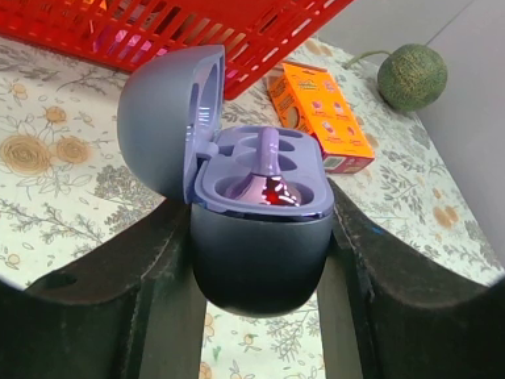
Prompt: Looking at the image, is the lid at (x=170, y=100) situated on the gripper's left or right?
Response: Left

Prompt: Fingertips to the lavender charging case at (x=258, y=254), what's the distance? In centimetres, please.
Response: Around 6.0 centimetres

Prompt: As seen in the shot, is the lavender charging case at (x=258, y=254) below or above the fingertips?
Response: Below

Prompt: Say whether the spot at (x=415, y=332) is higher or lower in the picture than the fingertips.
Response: Lower

